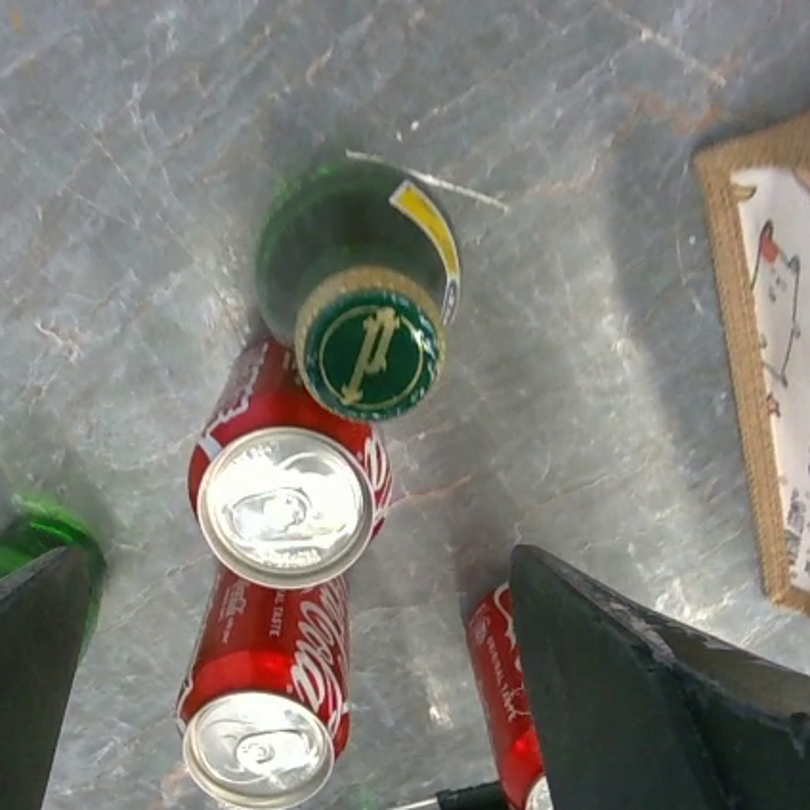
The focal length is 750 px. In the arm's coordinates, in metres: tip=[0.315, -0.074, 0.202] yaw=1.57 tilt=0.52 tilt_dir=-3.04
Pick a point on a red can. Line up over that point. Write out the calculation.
Red can: pixel (262, 707)
Where the gripper would land: (310, 437)
Gap right in the picture: about -0.017 m
Gap up in the picture: about -0.100 m
Picture right, in the arm's axes = (cos(yaw), sin(yaw)) = (cos(1.57), sin(1.57)) = (0.001, 1.000)
Picture up, in the arm's axes = (-sin(yaw), cos(yaw)) = (-1.000, 0.001)
Move = gap right * picture right + gap up * picture up = -0.017 * (0.001, 1.000) + (-0.100) * (-1.000, 0.001) = (0.100, -0.017) m
Target = tip + move = (0.315, -0.074) + (0.100, -0.017) = (0.415, -0.091) m
Length of the move = sqrt(0.100^2 + (-0.017)^2) = 0.101 m
Lined up to begin with (within 0.02 m)? 0.101 >= 0.02, so no
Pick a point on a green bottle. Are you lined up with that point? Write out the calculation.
Green bottle: pixel (360, 230)
Where the gripper would land: (310, 437)
Gap right in the picture: about 0.013 m
Gap up in the picture: about 0.059 m
Picture right, in the arm's axes = (cos(yaw), sin(yaw)) = (cos(1.57), sin(1.57)) = (0.001, 1.000)
Picture up, in the arm's axes = (-sin(yaw), cos(yaw)) = (-1.000, 0.001)
Move = gap right * picture right + gap up * picture up = 0.013 * (0.001, 1.000) + 0.059 * (-1.000, 0.001) = (-0.059, 0.013) m
Target = tip + move = (0.315, -0.074) + (-0.059, 0.013) = (0.256, -0.061) m
Length of the move = sqrt((-0.059)^2 + 0.013^2) = 0.060 m
Lined up (within 0.02 m)? 0.060 >= 0.02, so no
